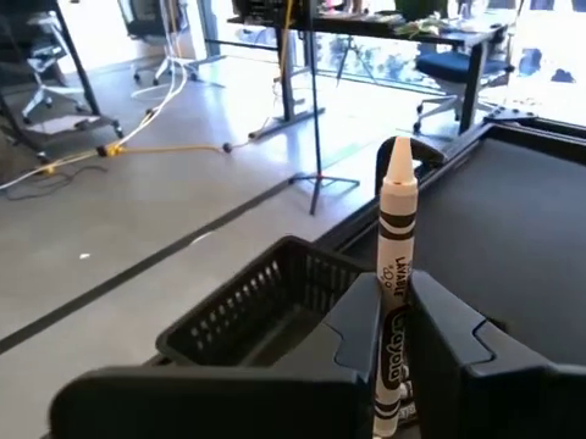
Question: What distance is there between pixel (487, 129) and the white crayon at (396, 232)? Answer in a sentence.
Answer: The Euclidean distance from pixel (487, 129) to the white crayon at (396, 232) measures 0.50 metres.

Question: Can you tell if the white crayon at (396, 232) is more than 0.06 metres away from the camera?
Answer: Yes

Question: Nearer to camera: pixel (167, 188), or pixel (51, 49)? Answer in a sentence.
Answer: Between pixel (167, 188) and pixel (51, 49), the one more in the foreground is pixel (167, 188).

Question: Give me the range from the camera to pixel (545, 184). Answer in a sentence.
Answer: Pixel (545, 184) is at a depth of 0.41 metres.

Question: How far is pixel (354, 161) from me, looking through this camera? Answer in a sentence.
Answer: Pixel (354, 161) sits 2.36 metres from the camera.

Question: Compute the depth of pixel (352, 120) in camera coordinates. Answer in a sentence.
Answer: The distance between the camera and pixel (352, 120) comes out to 2.88 metres.

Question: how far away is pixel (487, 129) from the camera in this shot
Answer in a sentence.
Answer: Pixel (487, 129) appears at a camera distance of 0.51 metres.

